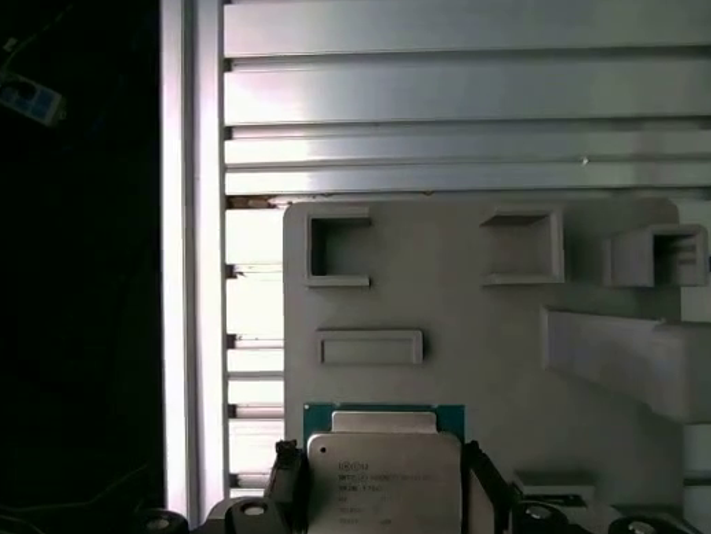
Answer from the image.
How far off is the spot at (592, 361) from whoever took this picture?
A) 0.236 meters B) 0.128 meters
A)
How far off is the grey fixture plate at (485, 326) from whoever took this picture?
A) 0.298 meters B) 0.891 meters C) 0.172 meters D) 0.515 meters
A)
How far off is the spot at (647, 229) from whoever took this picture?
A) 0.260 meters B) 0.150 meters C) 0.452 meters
A)
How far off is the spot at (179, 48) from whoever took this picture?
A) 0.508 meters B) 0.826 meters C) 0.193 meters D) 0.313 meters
D)
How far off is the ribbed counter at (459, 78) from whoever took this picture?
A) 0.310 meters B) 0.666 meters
A)
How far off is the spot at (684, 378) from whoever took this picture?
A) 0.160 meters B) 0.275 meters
A)
